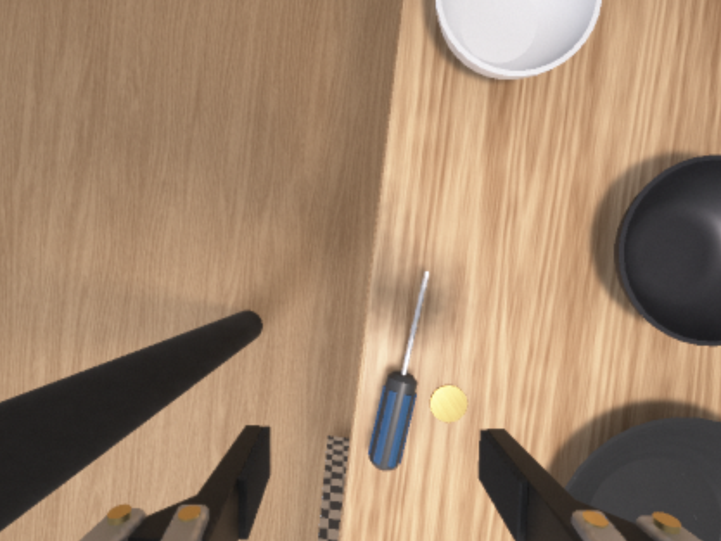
Q1. The bowl @ 706,251 closer than 48 centimeters to the lens?
A1. yes

Q2. which is nearer, pixel 303,235 or the plate @ 697,490
A2. the plate @ 697,490

Q3. the camera and the coin @ 448,403 less than 10 centimeters apart?
A3. no

Q4. Please verify whether the lens is less than 40 centimeters from the screwdriver @ 396,407.
A4. yes

Q5. does pixel 510,239 sit closer to the lens than pixel 215,391 does
A5. yes

Q6. Can you tell how far pixel 239,298 is from the camera (cm)?
A6. around 103.6 centimeters

Q7. What's the camera's distance to pixel 23,33 (cm)?
A7. around 101.4 centimeters

Q8. In the actual world, the bowl @ 706,251 is how far from the screwdriver @ 396,407 (cm)?
A8. around 22.8 centimeters

